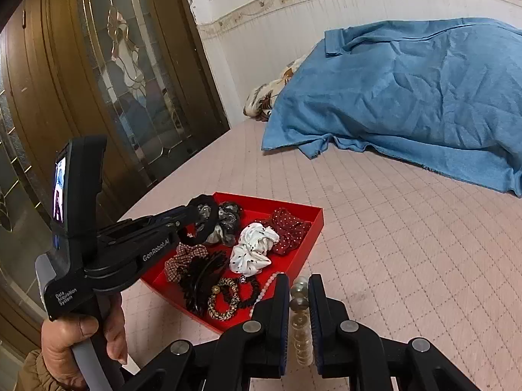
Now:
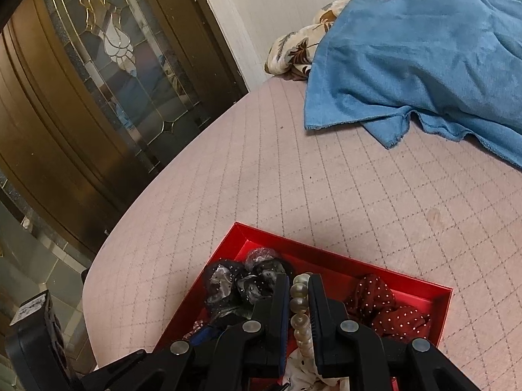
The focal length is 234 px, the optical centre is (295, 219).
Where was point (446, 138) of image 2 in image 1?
[354, 151]
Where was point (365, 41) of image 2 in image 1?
[306, 92]
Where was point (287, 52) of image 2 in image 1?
[258, 100]
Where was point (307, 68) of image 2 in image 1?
[270, 112]
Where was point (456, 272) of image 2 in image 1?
[337, 211]
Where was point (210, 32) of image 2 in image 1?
[204, 77]
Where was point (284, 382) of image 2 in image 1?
[230, 257]
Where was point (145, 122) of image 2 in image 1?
[148, 145]
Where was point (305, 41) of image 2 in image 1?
[270, 92]
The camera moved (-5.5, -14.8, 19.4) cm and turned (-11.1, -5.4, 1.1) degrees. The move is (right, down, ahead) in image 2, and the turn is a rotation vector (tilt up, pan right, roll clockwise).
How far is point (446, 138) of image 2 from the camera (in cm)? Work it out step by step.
Match in image 1: (354, 151)
Lens distortion: too large to triangulate
Estimated depth ≈ 31.4 cm
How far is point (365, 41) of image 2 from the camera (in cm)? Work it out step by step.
Match in image 1: (306, 92)
Lens distortion: too large to triangulate
Estimated depth ≈ 33.2 cm
